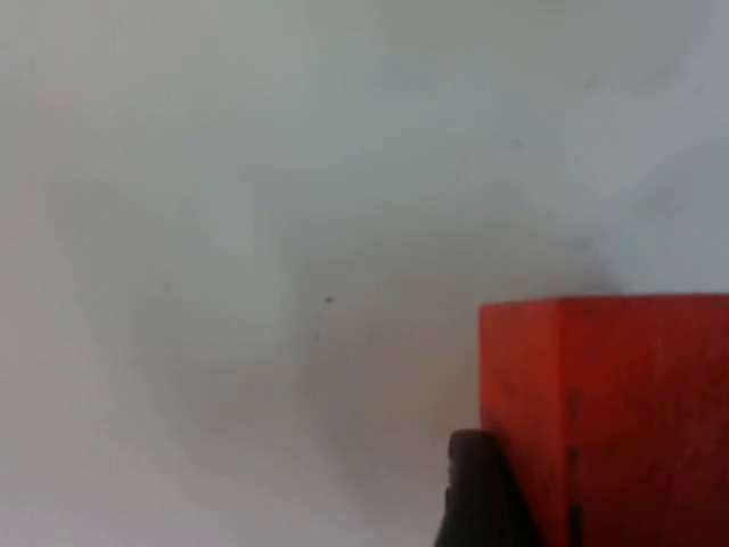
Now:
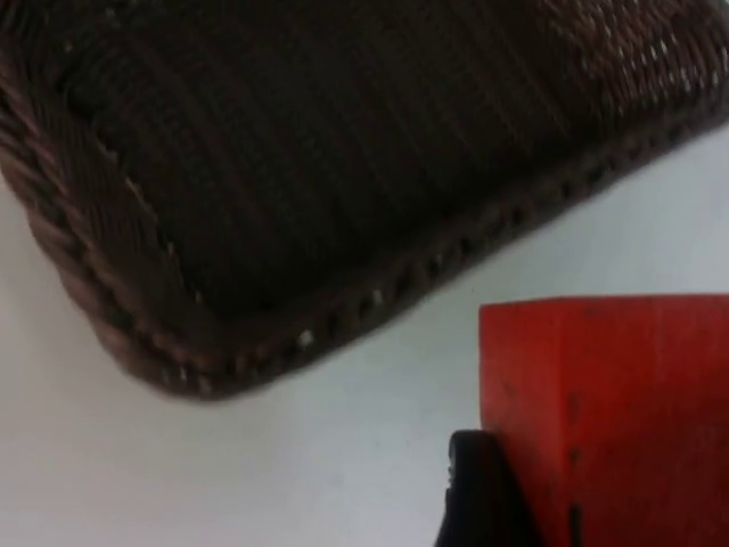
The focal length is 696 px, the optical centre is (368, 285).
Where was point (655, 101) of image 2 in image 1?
out of view
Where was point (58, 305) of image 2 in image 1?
out of view
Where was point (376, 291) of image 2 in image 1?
out of view
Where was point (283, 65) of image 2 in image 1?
out of view
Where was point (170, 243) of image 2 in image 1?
out of view
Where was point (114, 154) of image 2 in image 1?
out of view
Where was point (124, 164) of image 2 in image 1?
out of view
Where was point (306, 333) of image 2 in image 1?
out of view
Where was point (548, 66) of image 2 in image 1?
out of view
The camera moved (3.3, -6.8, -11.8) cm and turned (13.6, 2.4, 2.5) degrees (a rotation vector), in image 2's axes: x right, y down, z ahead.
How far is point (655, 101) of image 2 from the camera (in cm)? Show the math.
Match in image 1: out of view, so can't triangulate
Estimated depth ≈ 32.4 cm
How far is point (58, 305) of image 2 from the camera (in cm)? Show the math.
Match in image 1: out of view, so can't triangulate
Estimated depth ≈ 26.8 cm
